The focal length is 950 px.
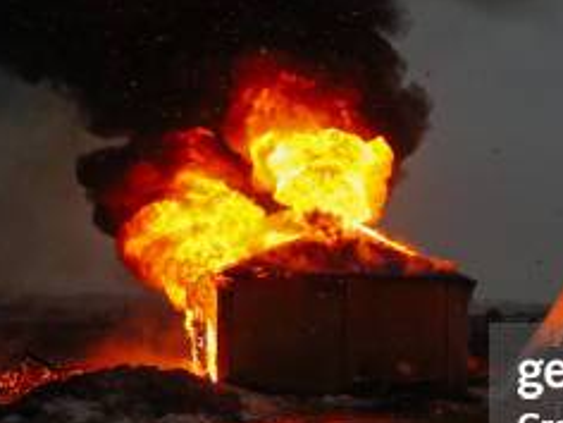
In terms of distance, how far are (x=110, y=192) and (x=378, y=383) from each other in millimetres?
12664

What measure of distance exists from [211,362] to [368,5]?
11991mm

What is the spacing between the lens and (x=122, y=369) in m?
20.1

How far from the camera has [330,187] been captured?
2723 cm

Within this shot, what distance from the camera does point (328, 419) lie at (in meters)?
20.5

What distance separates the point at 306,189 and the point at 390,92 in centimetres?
448

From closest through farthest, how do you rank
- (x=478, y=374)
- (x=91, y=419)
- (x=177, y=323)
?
(x=91, y=419) < (x=478, y=374) < (x=177, y=323)

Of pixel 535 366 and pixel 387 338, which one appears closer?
pixel 535 366

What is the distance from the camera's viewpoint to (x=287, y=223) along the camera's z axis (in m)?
27.5

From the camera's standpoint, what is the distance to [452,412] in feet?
70.6

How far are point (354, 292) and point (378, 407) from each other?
130 inches

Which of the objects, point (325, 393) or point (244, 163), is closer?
point (325, 393)

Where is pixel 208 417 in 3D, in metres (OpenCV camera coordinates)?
(-1.45, 4.12, 19.08)

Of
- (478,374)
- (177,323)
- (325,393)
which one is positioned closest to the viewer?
(325,393)

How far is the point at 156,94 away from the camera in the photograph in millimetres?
31063

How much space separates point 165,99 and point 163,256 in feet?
16.8

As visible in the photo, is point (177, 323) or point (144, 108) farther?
point (177, 323)

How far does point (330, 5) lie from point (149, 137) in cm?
742

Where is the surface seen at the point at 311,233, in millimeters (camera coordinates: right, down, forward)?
(841, 596, 26183)

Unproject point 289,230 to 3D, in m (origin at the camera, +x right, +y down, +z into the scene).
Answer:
(0.26, 0.55, 27.16)

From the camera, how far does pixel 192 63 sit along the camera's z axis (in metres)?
30.0

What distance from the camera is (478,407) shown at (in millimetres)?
22512

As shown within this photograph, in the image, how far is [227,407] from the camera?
774 inches
